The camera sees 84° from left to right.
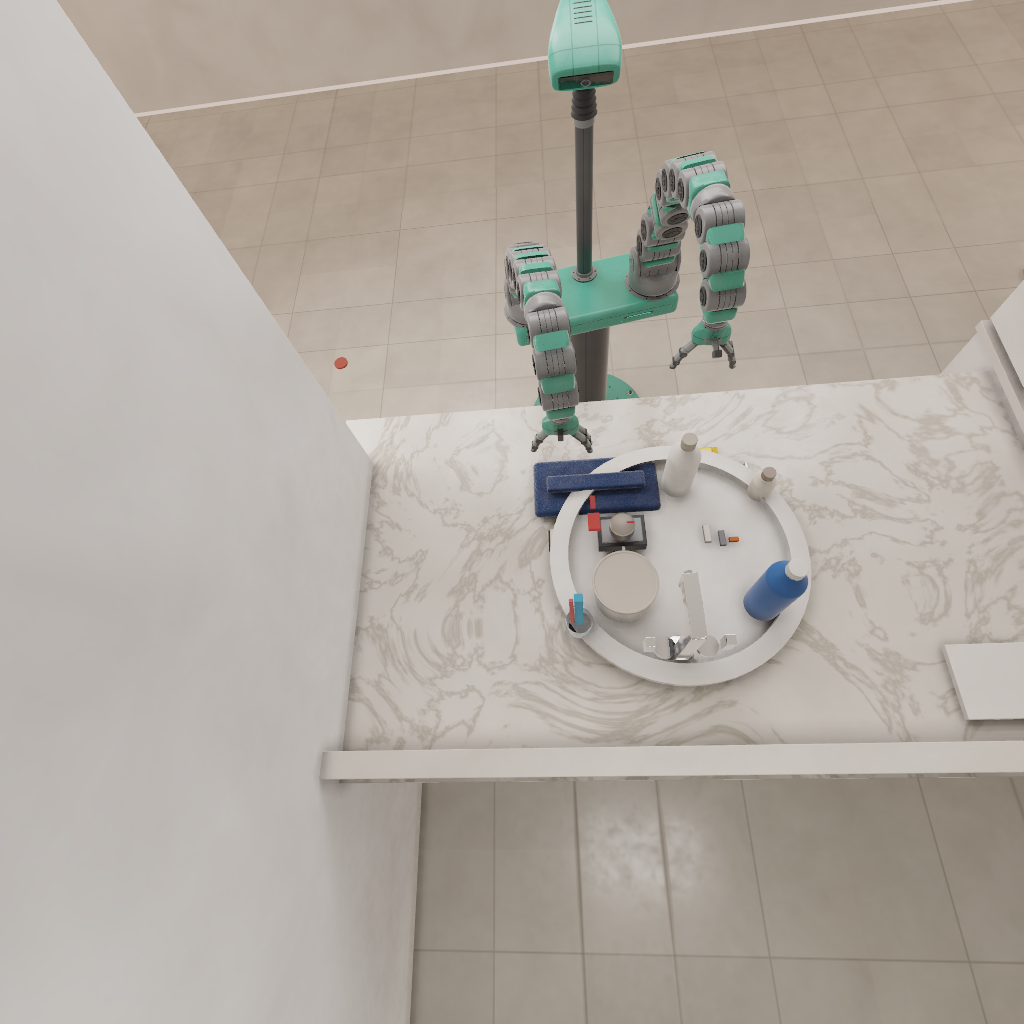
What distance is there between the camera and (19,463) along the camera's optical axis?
63.9cm

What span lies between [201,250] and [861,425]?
1.71 m

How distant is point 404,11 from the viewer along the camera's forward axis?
3.84m

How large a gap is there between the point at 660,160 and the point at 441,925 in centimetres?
407.0

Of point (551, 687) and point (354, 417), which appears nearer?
point (551, 687)

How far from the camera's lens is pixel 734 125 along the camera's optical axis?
11.599ft

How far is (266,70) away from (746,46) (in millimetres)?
3412

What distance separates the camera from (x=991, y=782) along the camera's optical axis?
1957mm

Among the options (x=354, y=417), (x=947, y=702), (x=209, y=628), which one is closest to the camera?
(x=209, y=628)

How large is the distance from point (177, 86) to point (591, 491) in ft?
16.13

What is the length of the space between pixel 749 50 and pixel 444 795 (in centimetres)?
489.3

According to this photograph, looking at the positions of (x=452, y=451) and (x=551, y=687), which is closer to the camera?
(x=551, y=687)

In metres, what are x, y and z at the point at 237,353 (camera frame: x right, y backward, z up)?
(-0.524, -1.082, 0.303)

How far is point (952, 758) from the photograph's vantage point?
1.18 meters

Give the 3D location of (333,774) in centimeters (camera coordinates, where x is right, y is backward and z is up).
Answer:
(-41.3, -131.2, -60.8)

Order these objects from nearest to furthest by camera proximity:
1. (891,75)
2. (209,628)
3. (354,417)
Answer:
(209,628) < (354,417) < (891,75)

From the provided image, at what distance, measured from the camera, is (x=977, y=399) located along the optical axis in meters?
1.65

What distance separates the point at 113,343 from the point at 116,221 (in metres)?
0.18

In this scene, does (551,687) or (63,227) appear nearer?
(63,227)

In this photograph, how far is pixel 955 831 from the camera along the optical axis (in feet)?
6.27

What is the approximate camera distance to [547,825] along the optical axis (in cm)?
206.1

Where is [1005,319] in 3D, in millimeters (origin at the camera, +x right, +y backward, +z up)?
(1399, -1606, 546)

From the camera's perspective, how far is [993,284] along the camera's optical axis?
2.81m
